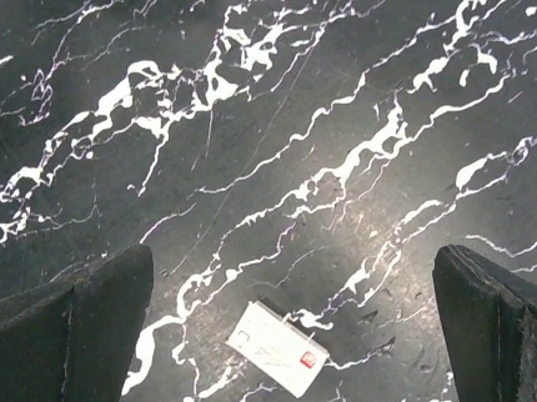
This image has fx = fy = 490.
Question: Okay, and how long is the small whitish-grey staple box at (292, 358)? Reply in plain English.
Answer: My estimate is 5.5 centimeters.

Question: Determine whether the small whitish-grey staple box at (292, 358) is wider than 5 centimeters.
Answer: No.

